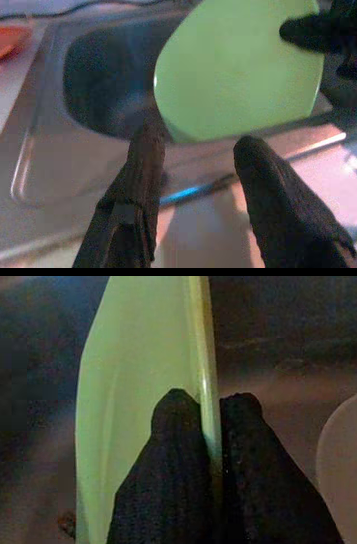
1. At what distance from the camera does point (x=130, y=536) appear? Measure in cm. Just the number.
6.1
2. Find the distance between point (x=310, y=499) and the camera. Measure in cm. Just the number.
6.4
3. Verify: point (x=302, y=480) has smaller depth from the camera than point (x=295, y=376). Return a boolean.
True
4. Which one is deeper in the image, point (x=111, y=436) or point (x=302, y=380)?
point (x=302, y=380)
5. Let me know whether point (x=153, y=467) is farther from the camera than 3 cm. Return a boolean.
True
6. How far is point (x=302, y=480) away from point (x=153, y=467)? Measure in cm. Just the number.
2.6
